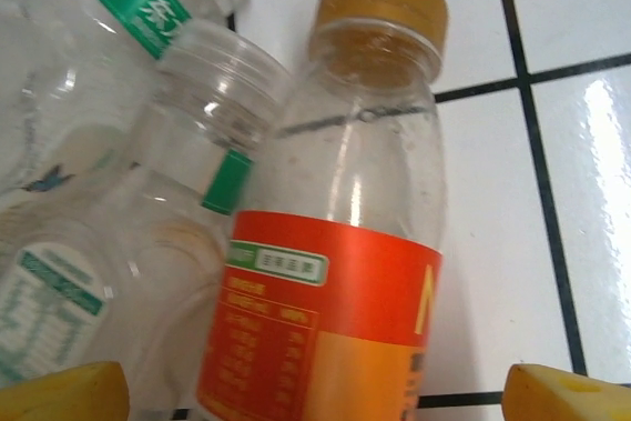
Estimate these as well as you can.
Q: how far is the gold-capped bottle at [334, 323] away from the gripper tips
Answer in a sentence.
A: Measured at the fingertips, my distance to the gold-capped bottle at [334, 323] is 1.4 cm.
